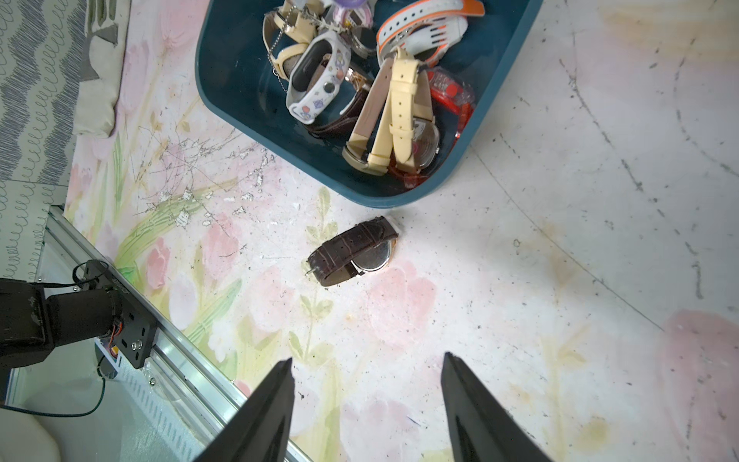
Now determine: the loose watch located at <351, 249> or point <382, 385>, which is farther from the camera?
point <382, 385>

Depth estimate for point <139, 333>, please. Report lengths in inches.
13.9 in

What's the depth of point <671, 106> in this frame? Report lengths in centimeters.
14.8 cm

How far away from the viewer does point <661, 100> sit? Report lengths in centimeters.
14.9 cm

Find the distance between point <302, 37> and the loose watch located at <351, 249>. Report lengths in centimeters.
17.0 cm

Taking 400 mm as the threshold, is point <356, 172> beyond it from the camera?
no

